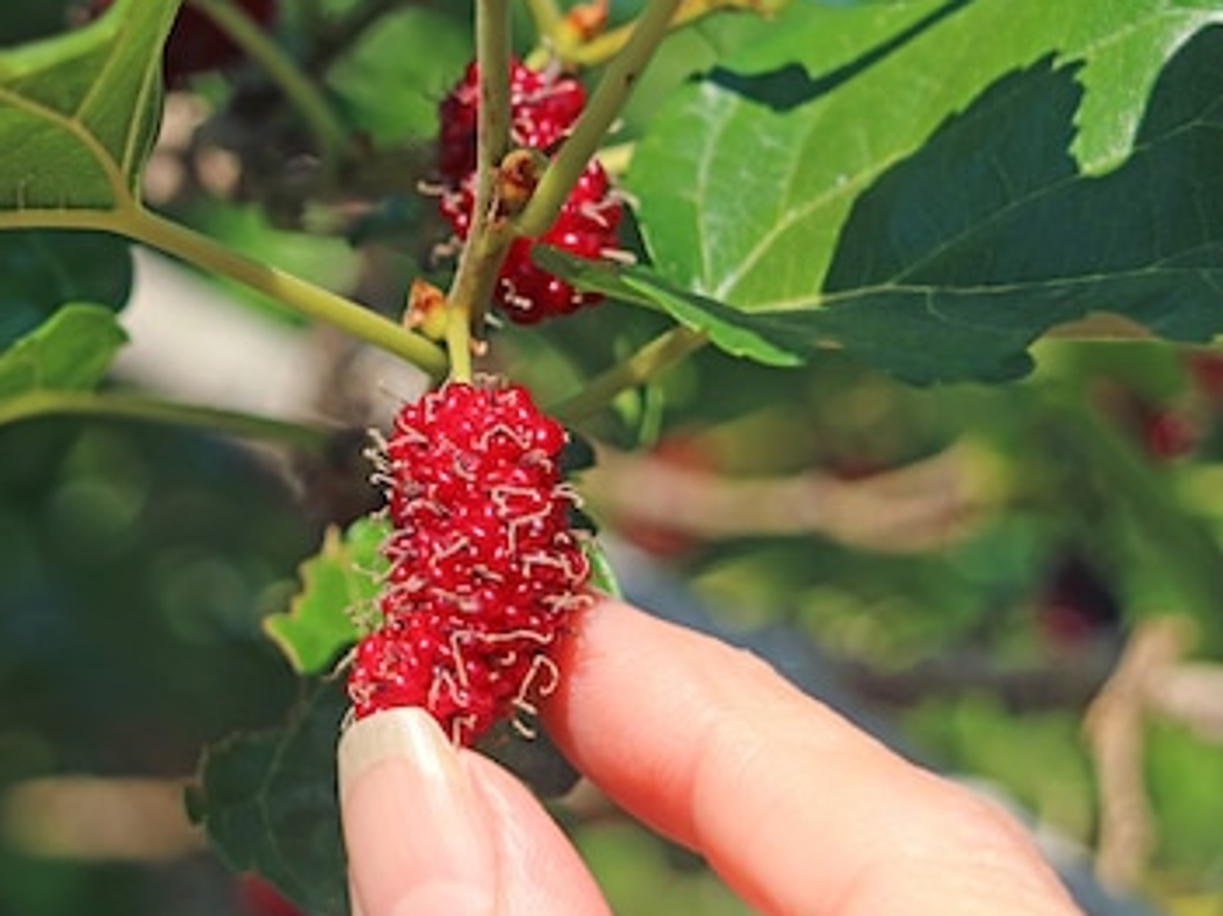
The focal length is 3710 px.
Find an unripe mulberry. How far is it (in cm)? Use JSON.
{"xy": [472, 562], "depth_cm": 25.7}
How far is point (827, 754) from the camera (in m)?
0.264
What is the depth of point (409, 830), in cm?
25.0
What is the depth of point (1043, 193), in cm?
27.6
